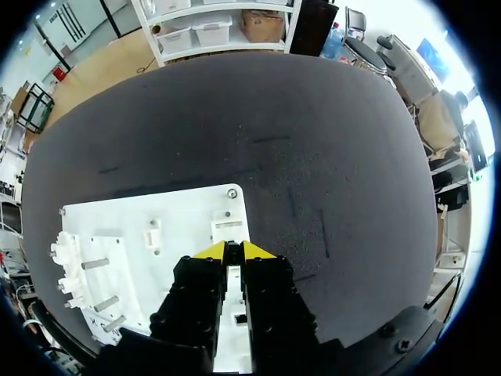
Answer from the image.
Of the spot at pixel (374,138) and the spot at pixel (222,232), the spot at pixel (222,232) is higher.
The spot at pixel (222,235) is 2.9 centimetres above the table.
